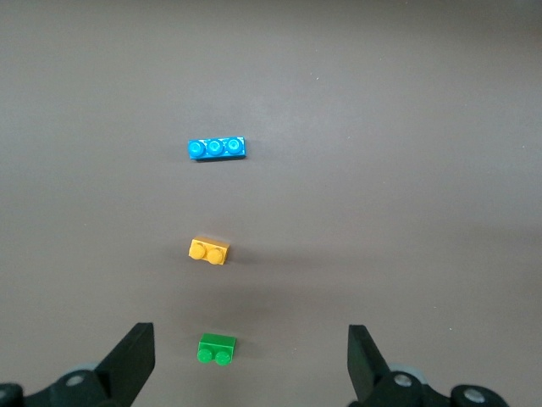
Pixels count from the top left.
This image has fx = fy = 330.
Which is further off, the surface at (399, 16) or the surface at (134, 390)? The surface at (399, 16).
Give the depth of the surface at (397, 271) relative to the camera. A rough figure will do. 62 cm.
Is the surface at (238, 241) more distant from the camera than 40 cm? Yes.
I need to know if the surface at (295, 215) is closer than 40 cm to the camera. No.
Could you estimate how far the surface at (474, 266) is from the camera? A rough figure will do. 62 cm.
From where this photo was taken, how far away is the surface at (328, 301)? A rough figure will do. 62 cm.
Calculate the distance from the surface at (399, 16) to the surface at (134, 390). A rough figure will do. 66 cm.
